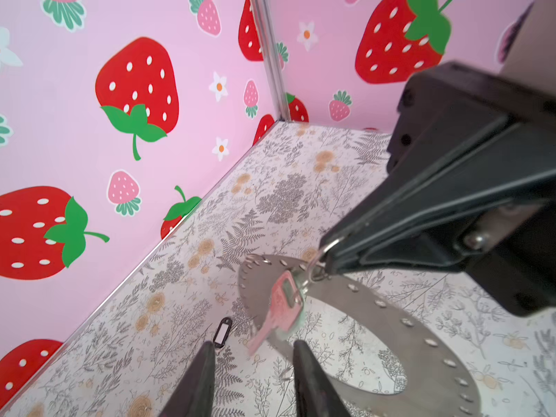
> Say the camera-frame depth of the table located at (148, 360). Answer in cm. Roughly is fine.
I'd estimate 38 centimeters.
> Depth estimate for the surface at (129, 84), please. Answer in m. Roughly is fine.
About 0.45 meters from the camera.
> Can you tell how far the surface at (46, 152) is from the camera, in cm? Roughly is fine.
37 centimeters or so.
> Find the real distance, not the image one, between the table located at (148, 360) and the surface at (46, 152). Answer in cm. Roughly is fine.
Just about 39 centimeters.
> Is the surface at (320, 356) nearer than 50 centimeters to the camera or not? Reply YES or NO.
YES.
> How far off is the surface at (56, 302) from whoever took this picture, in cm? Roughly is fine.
I'd say 43 centimeters.
